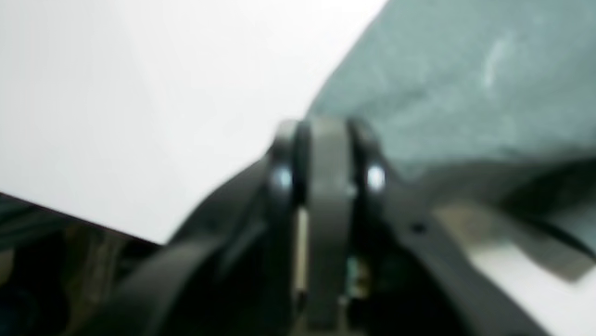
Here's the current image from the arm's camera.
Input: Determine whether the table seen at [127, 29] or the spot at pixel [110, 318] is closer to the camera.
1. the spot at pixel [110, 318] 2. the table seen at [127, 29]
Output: 1
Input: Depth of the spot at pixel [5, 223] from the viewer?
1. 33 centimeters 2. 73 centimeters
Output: 2
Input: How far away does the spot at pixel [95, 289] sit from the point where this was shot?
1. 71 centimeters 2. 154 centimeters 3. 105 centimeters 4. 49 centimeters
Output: 3
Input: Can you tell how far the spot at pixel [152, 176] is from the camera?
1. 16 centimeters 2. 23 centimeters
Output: 2
